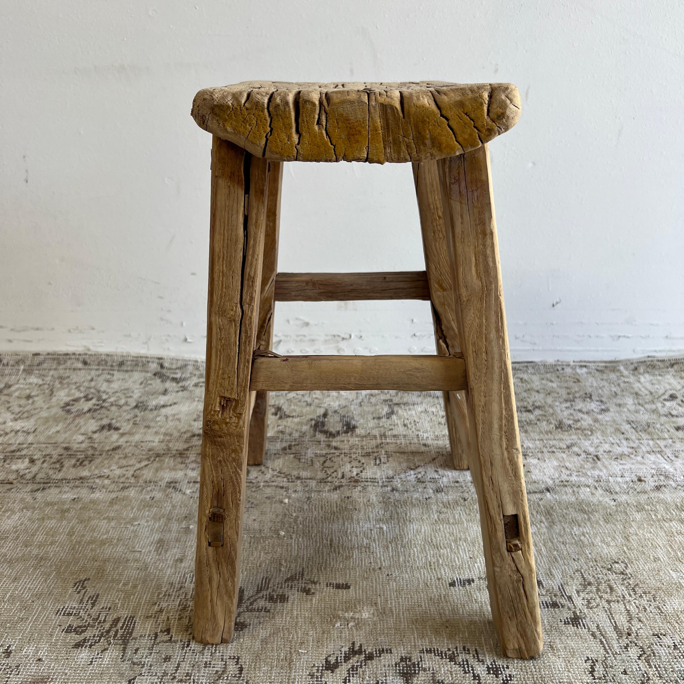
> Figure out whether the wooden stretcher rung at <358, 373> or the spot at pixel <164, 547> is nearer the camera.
The closer one is the wooden stretcher rung at <358, 373>.
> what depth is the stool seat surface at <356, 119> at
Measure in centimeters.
I'd estimate 80.0 cm.
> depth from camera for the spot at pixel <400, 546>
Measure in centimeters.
It's roughly 107.1 cm from the lens.
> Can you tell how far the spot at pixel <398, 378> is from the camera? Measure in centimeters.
About 89.9 cm from the camera.
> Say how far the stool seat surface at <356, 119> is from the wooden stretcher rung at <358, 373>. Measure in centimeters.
About 23.5 cm, straight-line.
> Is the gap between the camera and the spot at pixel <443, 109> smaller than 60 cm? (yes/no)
no
